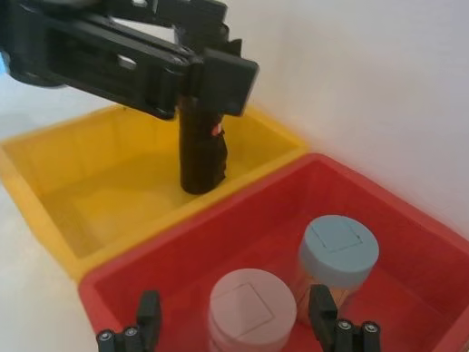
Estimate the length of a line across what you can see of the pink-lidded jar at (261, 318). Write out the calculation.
Real size ≈ 4.9 cm
Edges: (209, 318), (296, 318)
Size in the image = 296 - 209 = 87 px
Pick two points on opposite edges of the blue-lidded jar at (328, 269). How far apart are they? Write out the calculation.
Real size ≈ 4.4 cm
Edges: (299, 260), (363, 281)
Size in the image = √((363 - 299)² + (281 - 260)²) = 67 px
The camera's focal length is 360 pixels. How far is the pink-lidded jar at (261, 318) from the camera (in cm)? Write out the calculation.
Depth = focal length · real size / size in the image = 360 · 4.9 / 87 = 20.3 cm
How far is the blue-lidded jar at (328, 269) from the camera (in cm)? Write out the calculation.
Depth = focal length · real size / size in the image = 360 · 4.4 / 67 = 23.6 cm
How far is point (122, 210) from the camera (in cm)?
36.6
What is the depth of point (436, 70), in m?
0.252
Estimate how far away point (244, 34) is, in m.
0.375
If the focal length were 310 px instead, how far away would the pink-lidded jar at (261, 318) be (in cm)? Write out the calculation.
Depth = focal length · real size / size in the image = 310 · 4.9 / 87 = 17.5 cm
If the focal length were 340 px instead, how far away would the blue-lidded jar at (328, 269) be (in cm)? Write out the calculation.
Depth = focal length · real size / size in the image = 340 · 4.4 / 67 = 22.3 cm
